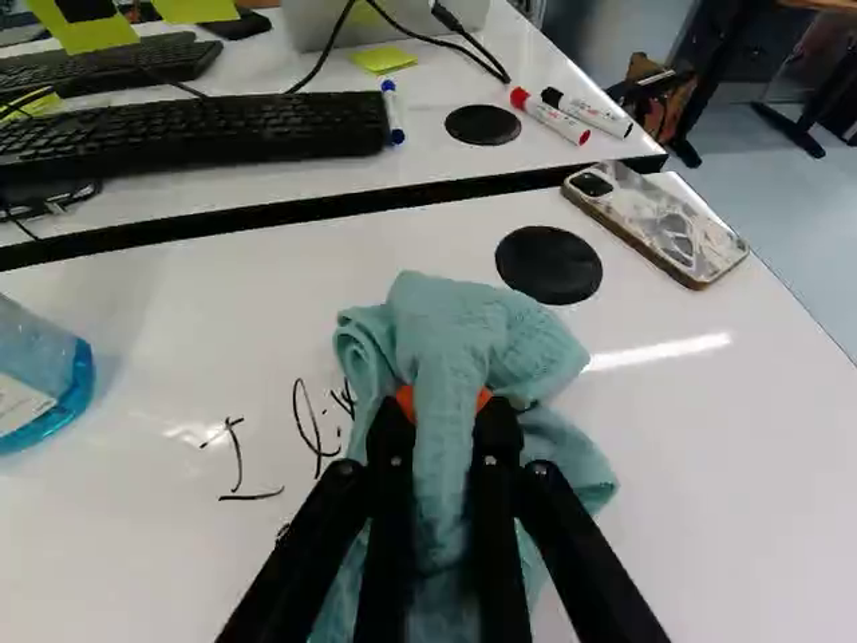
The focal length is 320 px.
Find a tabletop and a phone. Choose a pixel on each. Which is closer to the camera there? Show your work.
Tabletop: at (122, 563), depth ≈ 15.8 cm
Phone: at (655, 221), depth ≈ 28.6 cm
Compare the depths: 15.8 < 28.6
Closer to the camera: tabletop
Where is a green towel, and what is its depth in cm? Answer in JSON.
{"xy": [463, 335], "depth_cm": 14.9}
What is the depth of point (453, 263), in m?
0.271
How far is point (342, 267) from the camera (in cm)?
26.7
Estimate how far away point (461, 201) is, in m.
0.313
